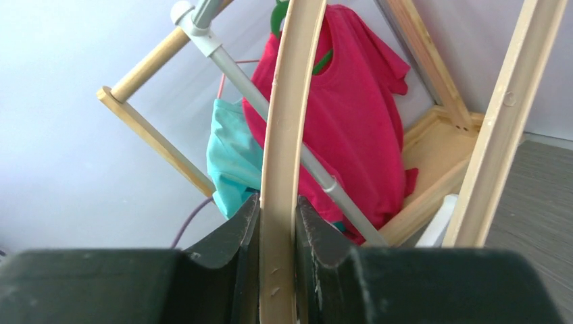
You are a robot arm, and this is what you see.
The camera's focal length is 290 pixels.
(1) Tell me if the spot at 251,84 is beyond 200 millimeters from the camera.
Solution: Yes.
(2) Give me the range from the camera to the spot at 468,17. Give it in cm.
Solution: About 52.0 centimeters.
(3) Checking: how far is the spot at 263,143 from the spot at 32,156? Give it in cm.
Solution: About 53.2 centimeters.
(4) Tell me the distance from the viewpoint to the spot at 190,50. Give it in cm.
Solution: About 61.2 centimeters.
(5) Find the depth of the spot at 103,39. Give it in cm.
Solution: About 57.2 centimeters.
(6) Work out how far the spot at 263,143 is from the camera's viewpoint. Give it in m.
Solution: About 0.434 meters.
